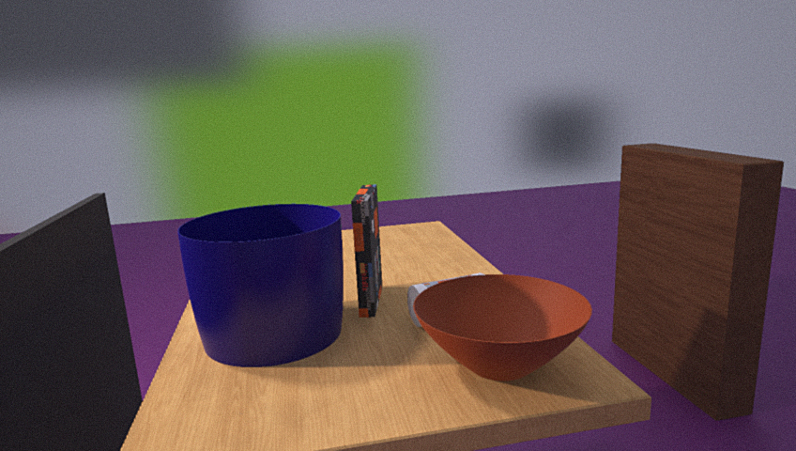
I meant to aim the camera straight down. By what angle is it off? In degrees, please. 76
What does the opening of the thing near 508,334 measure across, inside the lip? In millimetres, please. 198
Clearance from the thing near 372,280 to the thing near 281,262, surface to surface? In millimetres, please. 19
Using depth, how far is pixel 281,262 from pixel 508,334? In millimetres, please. 297
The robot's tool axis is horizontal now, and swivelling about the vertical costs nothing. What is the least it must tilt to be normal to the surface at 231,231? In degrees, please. 1
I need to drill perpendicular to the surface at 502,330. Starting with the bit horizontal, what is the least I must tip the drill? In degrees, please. 45
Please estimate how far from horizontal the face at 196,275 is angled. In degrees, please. 88
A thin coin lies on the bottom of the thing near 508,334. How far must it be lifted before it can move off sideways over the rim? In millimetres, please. 74
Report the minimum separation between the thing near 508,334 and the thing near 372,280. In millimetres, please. 120
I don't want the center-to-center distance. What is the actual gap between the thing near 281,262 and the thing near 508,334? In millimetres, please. 113
